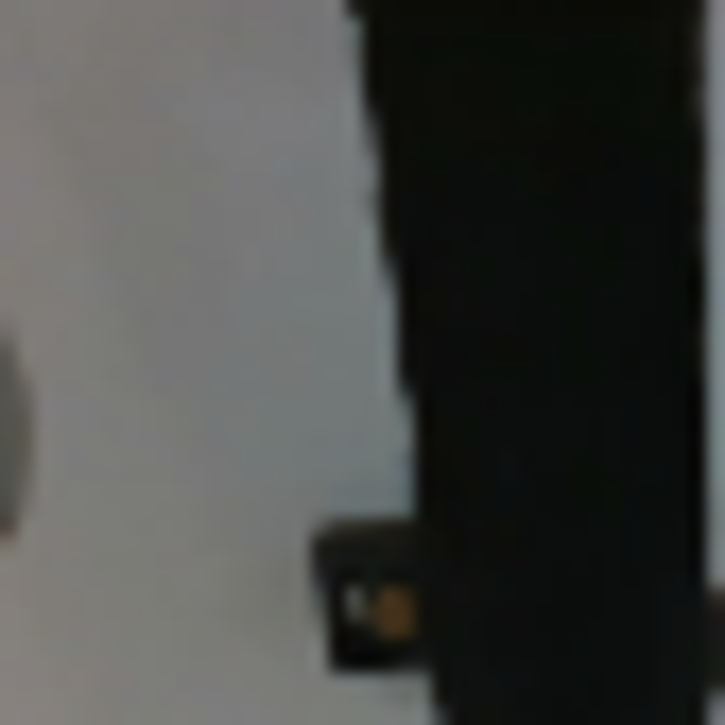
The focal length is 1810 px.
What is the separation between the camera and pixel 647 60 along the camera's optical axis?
0.144m

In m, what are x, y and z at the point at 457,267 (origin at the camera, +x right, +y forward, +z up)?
(0.008, 0.152, 0.008)

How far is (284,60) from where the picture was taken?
0.213m

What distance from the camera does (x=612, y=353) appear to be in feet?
0.507

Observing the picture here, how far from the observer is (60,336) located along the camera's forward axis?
0.749 feet

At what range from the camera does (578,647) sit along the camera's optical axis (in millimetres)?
168

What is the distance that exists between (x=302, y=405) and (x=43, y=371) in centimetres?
3.2

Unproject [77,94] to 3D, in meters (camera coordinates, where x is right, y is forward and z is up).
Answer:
(-0.033, 0.214, 0.031)

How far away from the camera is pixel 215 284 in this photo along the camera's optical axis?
22.5cm

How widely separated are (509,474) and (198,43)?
77 millimetres

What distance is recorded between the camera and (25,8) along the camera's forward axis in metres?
0.210

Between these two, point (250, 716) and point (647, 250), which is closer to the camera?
point (647, 250)

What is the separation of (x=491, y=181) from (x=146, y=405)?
0.096 metres

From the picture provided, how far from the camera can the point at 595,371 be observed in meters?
0.155

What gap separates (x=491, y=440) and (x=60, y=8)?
8.3 cm

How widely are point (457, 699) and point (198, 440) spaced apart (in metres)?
0.071

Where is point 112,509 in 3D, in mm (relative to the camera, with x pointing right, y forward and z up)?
(-33, 240, -19)

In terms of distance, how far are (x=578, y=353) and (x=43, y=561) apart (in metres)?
0.112

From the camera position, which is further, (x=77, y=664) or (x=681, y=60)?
(x=77, y=664)

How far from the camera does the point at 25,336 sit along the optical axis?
0.228m

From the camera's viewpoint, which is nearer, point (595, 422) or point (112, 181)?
point (595, 422)
